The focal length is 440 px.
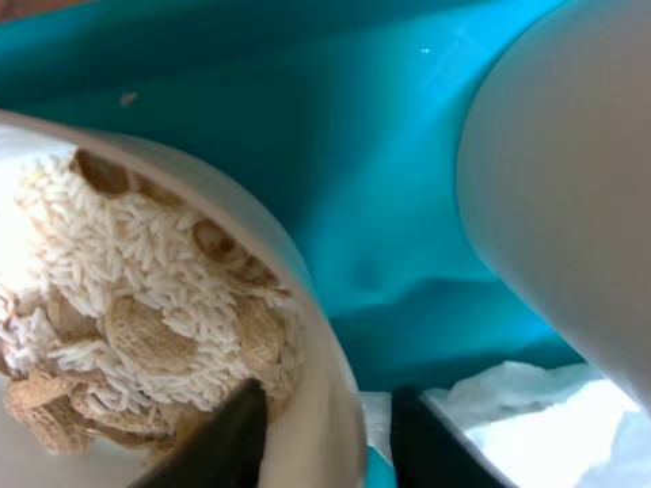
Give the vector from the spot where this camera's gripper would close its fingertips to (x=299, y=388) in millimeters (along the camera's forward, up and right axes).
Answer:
(16, -2, -7)

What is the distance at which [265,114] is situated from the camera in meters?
0.100

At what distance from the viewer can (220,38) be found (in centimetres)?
9.2

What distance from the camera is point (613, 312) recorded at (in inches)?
2.30

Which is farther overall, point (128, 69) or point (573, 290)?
point (128, 69)

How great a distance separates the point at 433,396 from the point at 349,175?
0.204 feet

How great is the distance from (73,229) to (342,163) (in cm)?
6.6

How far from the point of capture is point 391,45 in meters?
0.094

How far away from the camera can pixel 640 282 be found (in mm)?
53

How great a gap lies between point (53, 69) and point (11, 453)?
3.84 inches

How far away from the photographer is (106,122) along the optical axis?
10.2 centimetres

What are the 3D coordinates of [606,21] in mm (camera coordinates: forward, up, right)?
(71, 36, 46)

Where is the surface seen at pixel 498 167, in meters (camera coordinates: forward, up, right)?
(0.084, 0.015, 0.033)

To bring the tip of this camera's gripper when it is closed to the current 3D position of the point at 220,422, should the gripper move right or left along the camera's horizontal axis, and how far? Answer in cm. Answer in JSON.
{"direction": "left", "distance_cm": 1.7}

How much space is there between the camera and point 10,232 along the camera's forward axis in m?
0.108

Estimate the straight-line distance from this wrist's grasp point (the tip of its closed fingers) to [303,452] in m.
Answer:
0.019

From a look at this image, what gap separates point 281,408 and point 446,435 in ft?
0.184

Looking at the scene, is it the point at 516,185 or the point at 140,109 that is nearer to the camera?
the point at 516,185

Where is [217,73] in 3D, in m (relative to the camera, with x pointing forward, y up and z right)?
(0.097, 0.038, -0.024)

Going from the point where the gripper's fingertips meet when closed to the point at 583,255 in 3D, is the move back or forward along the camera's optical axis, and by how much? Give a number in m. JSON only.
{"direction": "back", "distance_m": 0.033}

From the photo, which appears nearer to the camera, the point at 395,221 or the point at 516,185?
the point at 516,185

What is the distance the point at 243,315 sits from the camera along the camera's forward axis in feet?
0.352

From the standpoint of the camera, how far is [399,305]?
118 millimetres

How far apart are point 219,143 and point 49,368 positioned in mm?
75
